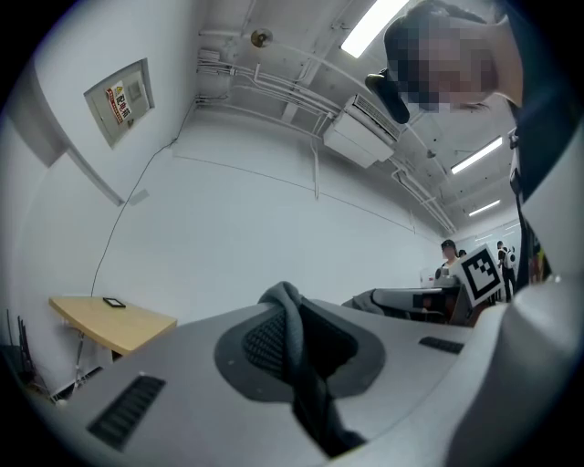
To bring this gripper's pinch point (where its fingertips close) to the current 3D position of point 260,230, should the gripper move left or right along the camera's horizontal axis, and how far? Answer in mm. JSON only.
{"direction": "left", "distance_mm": 301}

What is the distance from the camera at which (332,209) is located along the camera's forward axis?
64.84 inches

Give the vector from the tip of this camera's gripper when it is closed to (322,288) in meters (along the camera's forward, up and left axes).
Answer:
(1.163, -0.487, -0.279)

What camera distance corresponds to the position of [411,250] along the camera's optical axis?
7.192 feet

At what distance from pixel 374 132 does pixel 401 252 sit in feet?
6.435

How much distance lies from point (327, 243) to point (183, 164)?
172.4 centimetres

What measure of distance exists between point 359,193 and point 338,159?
680mm

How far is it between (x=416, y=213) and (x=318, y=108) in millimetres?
3290

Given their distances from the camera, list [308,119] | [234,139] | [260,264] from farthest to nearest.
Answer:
[308,119] > [234,139] > [260,264]

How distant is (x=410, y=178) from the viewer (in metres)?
1.949

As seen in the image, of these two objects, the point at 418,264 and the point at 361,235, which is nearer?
the point at 361,235

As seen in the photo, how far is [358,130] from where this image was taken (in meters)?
1.454

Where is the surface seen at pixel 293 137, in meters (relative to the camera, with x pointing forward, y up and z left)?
(1.789, 1.423, -0.004)

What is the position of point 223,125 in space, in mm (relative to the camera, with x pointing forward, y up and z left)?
(1406, 1412, 912)

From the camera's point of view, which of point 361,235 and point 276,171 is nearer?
point 276,171

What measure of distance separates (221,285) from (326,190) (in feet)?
5.136

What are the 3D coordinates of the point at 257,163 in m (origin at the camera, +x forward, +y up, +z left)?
(1.426, 0.787, 0.397)

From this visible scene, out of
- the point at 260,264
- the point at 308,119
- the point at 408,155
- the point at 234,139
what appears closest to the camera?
the point at 260,264

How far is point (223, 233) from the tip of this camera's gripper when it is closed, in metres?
1.141

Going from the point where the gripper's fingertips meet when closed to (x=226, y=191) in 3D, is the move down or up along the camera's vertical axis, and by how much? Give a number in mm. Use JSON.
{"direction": "up", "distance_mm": 447}

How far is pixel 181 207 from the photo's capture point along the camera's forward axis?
3.263ft

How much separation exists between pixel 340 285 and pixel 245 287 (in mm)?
959

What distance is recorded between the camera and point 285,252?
124.3cm

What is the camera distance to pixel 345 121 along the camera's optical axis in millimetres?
1375

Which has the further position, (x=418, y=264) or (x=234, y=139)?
(x=418, y=264)

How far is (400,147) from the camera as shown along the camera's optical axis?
194.0 cm

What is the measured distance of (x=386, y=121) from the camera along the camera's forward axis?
133.3 centimetres
